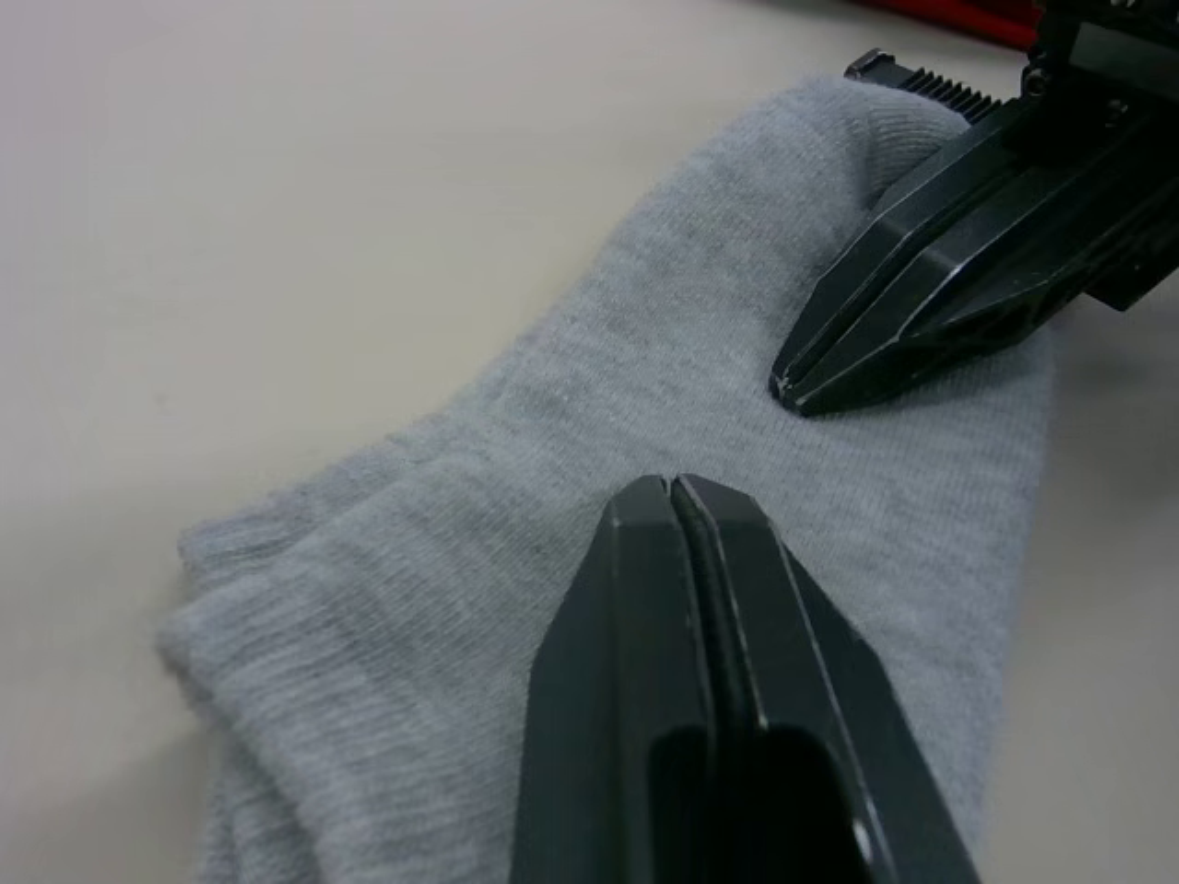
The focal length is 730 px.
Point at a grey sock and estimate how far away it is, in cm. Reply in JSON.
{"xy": [358, 639], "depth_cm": 7.5}
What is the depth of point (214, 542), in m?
0.084
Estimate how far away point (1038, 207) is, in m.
0.123
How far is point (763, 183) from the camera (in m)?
0.131
